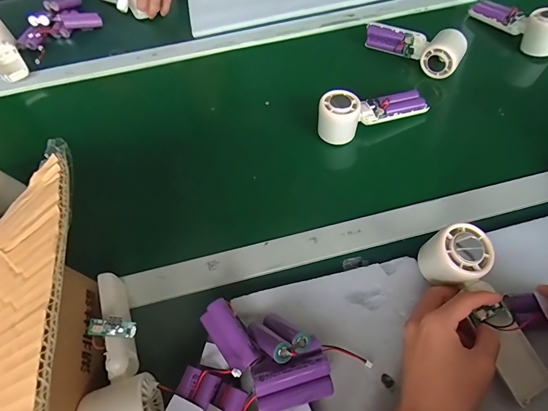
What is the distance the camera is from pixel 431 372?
274 mm

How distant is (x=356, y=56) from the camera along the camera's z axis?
63.5 centimetres

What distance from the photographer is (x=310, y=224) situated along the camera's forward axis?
1.956 feet

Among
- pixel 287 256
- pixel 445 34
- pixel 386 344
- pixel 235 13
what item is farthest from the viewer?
pixel 235 13

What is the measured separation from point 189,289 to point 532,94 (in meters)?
0.671

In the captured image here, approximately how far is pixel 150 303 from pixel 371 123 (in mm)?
366

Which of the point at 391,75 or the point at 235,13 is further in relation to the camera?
the point at 235,13

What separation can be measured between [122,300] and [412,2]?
2.317 ft

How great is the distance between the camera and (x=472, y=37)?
61.1cm

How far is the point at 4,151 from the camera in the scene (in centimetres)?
102.9

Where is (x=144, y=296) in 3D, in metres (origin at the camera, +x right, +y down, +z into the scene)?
(-0.144, 0.103, 0.415)

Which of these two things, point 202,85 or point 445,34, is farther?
point 202,85

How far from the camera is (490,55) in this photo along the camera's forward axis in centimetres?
58.2

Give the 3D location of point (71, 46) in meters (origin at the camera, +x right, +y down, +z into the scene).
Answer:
(-0.397, -0.314, 0.741)

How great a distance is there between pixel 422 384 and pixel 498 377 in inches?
3.53

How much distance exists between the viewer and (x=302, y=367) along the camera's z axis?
0.302m

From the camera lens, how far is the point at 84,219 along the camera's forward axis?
1148 millimetres

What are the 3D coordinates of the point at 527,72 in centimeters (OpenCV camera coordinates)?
(43.3, -22.6, 56.6)

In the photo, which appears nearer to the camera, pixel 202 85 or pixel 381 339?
pixel 381 339

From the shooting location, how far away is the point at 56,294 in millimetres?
192

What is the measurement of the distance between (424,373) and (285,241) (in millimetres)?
207

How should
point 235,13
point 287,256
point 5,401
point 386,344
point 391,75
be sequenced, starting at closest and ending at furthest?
1. point 5,401
2. point 386,344
3. point 287,256
4. point 391,75
5. point 235,13

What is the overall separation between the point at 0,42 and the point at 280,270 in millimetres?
670
